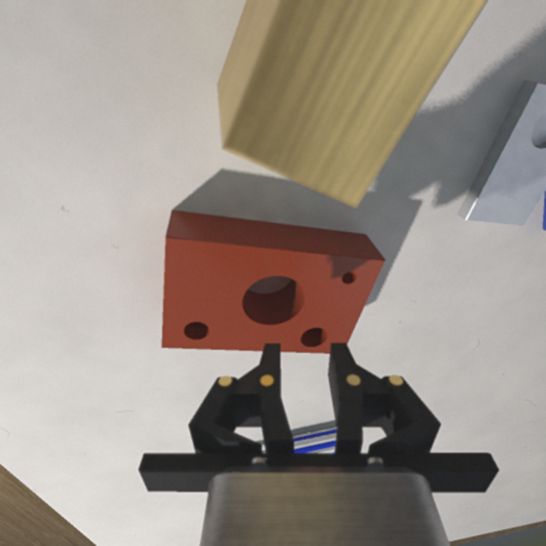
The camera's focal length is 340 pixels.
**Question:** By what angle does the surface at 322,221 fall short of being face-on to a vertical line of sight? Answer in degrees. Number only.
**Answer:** 0

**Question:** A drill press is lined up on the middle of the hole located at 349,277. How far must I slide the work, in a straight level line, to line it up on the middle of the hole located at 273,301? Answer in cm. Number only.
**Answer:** 4

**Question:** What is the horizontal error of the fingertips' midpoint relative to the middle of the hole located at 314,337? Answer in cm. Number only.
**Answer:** 3

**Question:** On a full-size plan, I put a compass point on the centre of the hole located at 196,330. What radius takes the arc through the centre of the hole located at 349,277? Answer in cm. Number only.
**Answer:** 8

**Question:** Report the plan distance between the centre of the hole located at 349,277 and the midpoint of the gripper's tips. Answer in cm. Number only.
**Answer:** 3

